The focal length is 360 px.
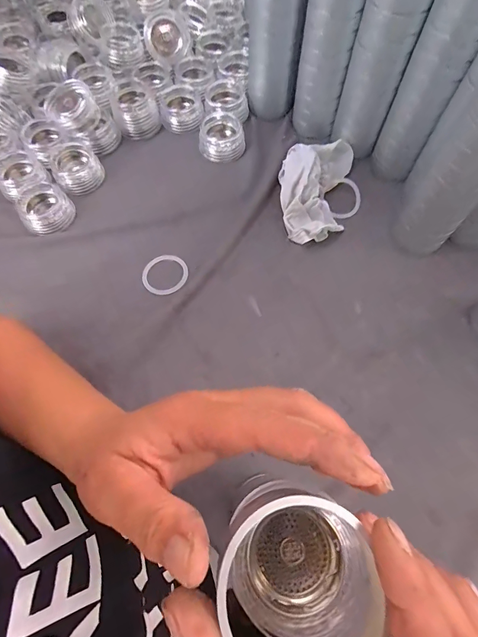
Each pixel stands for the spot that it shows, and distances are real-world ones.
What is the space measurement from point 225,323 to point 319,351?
4.41 inches

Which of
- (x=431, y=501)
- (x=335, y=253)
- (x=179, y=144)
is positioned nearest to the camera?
(x=431, y=501)

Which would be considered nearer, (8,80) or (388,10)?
(388,10)

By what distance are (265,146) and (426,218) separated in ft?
0.791

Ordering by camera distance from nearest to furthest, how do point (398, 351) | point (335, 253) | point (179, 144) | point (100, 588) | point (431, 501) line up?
point (100, 588)
point (431, 501)
point (398, 351)
point (335, 253)
point (179, 144)

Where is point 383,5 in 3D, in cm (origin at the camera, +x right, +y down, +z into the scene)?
(14.1, -30.6, 35.7)

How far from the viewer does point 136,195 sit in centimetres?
49.3

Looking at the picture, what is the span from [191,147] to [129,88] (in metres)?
0.110

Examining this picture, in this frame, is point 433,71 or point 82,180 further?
point 82,180

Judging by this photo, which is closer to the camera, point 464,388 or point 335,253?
point 464,388

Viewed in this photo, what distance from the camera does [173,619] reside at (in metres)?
0.125

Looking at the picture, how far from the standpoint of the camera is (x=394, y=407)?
38.4 centimetres

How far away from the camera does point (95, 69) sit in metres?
0.510

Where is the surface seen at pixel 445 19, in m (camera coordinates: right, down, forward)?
(0.188, -0.272, 0.333)

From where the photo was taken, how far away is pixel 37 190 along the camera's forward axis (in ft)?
1.508

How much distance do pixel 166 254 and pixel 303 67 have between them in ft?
0.933

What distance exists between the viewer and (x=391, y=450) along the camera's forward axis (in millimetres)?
366

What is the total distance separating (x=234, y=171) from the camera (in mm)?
499

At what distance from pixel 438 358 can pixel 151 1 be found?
632 mm

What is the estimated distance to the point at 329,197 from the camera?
475mm

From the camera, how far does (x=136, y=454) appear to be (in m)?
0.172

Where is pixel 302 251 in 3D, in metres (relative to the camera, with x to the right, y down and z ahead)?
(0.079, -0.082, 0.449)

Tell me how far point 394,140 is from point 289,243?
17.9cm
